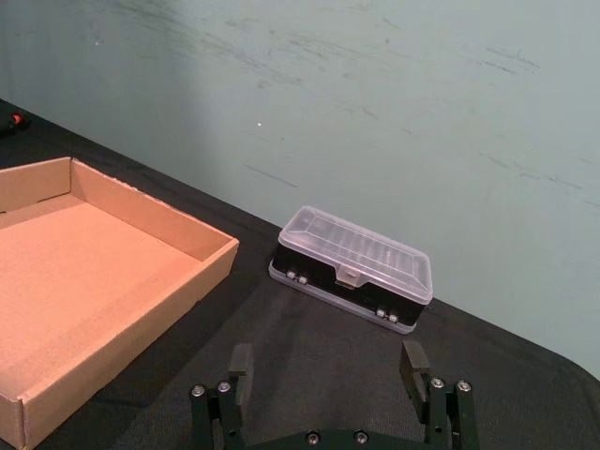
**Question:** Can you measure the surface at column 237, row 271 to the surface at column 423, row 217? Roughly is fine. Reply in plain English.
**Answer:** Straight-line distance, the surface at column 237, row 271 to the surface at column 423, row 217: 42 cm.

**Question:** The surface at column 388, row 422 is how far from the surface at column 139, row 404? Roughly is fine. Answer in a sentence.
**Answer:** The segment joining the surface at column 139, row 404 and the surface at column 388, row 422 has a length of 17 cm.

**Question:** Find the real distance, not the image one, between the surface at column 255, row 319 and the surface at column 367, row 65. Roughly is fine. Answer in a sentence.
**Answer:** Going straight from the surface at column 255, row 319 to the surface at column 367, row 65 covers 48 cm.

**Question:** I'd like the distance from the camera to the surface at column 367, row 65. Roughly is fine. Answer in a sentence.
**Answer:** Looking through the camera, the surface at column 367, row 65 is about 61 cm away.

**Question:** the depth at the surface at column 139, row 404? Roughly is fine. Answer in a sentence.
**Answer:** In camera coordinates, the surface at column 139, row 404 has a depth of 22 cm.

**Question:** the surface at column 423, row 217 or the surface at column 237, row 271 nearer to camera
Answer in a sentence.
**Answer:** Of the surface at column 423, row 217 and the surface at column 237, row 271, the lower depth value goes to the surface at column 237, row 271.

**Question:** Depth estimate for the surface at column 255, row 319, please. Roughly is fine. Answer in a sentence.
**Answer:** The z-distance from the camera to the surface at column 255, row 319 is 31 cm.

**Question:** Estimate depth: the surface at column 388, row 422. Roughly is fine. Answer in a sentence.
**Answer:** The depth of the surface at column 388, row 422 is 27 cm.

